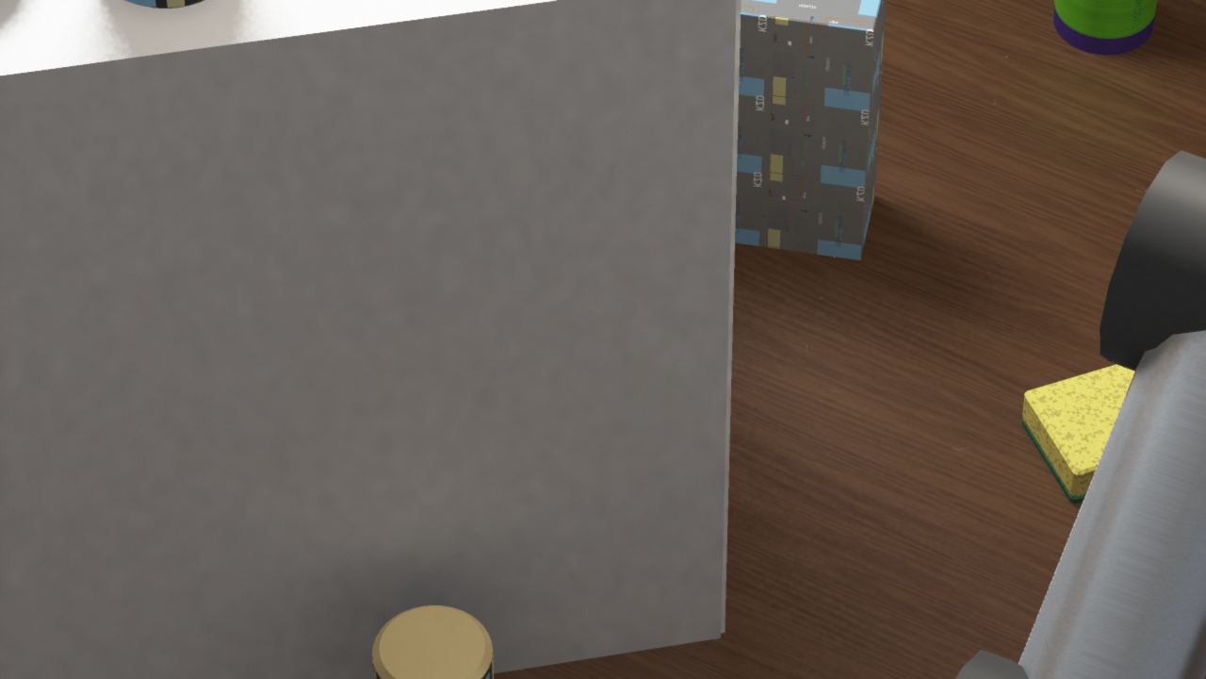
Operator: Could you estimate how far pixel 717,58 is from the camera?
[A] 1.42m
[B] 2.93m
[C] 2.04m
[D] 4.22m
Robot: C
Operator: depth from camera for pixel 915,334
[A] 2.54m
[B] 1.31m
[C] 4.93m
Robot: A
Operator: Depth ordering question: pixel 597,640 in front of pixel 40,142 relative to the camera?
[A] Yes
[B] No
Robot: B
Operator: Which is further into the scene, pixel 741,183 or pixel 9,576?
[A] pixel 741,183
[B] pixel 9,576
Robot: A
Operator: Find the distance between pixel 717,58 and pixel 741,183.
[A] 0.52m
[B] 0.81m
[C] 0.34m
Robot: A
Operator: i need the depth for pixel 750,42
[A] 2.47m
[B] 4.52m
Robot: A
